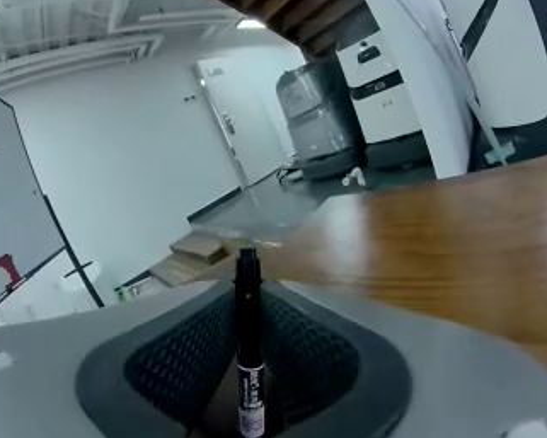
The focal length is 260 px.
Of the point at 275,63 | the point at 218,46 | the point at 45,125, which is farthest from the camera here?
the point at 275,63

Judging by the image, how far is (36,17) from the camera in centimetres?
129.8

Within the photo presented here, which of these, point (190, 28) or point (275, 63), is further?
point (275, 63)

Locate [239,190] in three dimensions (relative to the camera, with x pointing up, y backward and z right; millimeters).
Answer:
(385, -3497, -464)

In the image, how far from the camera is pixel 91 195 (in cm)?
238.6

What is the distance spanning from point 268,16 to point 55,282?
340.4 centimetres

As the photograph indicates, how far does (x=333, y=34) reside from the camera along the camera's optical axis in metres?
2.282

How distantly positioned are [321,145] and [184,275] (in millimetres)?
1650

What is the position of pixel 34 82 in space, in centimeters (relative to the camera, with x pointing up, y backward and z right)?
(131.3, -184.7, -260.5)

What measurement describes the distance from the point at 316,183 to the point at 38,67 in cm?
300.7

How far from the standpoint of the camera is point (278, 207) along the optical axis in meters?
2.314

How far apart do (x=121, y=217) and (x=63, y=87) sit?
1.622m

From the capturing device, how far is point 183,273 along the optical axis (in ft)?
7.464

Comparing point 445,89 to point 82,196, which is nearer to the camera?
point 445,89

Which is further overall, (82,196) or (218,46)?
(218,46)

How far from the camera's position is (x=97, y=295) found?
1.369m

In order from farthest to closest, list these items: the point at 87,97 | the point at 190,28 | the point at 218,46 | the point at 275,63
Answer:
1. the point at 275,63
2. the point at 218,46
3. the point at 190,28
4. the point at 87,97

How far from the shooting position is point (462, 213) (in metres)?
0.335

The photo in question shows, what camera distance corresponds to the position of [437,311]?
0.234 metres

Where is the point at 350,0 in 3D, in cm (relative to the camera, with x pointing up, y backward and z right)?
(201.7, -185.0, 80.0)

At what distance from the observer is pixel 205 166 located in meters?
3.184

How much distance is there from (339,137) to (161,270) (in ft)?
7.030

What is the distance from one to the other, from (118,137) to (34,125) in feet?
3.097
